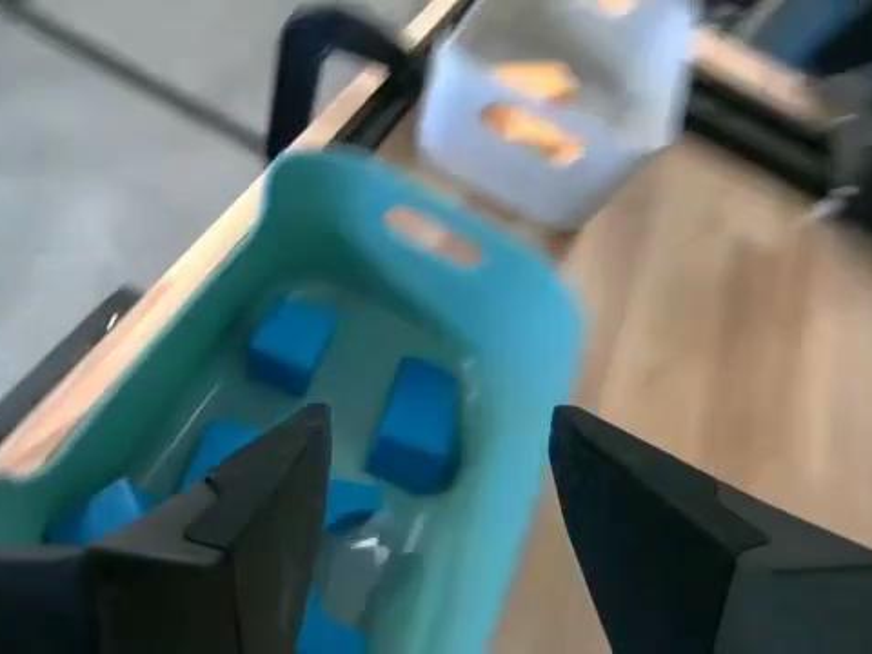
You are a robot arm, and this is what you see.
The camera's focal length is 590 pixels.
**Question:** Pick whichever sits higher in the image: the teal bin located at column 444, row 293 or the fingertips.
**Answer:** the teal bin located at column 444, row 293

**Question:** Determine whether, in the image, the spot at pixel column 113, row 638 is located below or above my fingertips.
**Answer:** below

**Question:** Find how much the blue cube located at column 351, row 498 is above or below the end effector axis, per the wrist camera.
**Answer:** 84 mm down

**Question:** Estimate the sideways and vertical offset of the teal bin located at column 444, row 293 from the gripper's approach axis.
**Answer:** 11 mm right; 22 mm down

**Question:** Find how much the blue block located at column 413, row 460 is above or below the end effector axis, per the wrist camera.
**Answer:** 81 mm down

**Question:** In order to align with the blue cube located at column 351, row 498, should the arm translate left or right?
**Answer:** left

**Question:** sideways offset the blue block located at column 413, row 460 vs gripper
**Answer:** 4 mm left

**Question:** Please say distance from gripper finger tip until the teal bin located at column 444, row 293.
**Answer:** 174 mm

